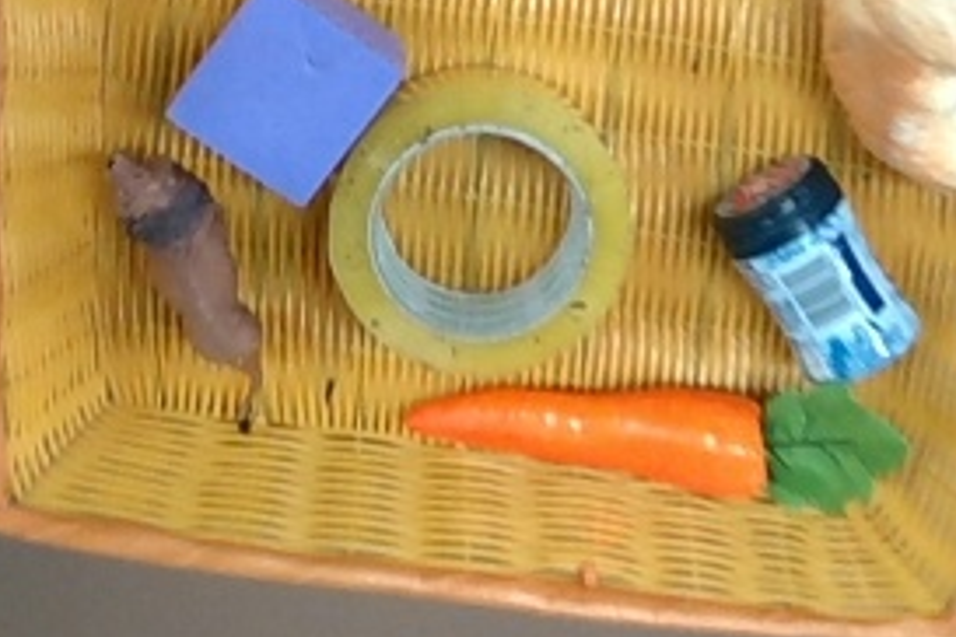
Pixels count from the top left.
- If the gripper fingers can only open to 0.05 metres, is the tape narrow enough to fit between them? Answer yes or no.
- no
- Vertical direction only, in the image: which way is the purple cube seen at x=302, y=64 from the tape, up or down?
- up
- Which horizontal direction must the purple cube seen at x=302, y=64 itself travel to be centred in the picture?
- right
